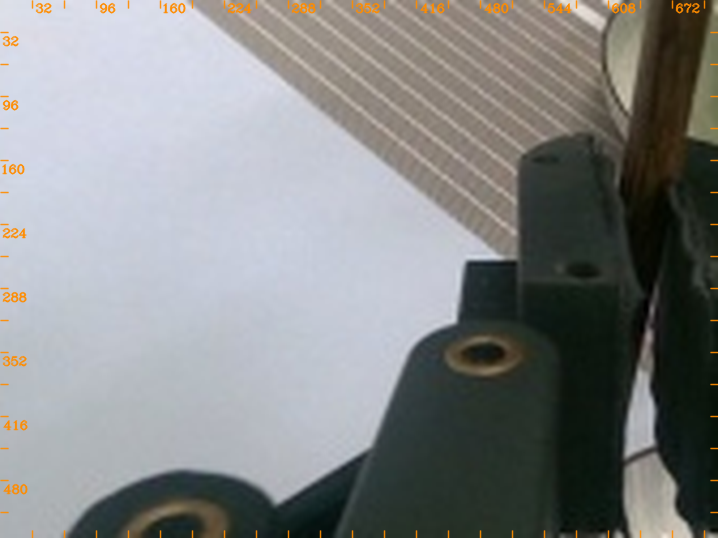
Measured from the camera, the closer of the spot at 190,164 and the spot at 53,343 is the spot at 53,343.
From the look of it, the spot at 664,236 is 9.9 cm from the camera.
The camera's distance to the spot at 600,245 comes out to 8.8 cm.
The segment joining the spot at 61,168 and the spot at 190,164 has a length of 3.9 cm.
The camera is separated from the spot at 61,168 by 32.4 cm.
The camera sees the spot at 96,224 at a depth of 31.0 cm.
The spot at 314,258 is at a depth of 31.1 cm.
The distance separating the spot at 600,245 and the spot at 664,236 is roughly 1.5 cm.
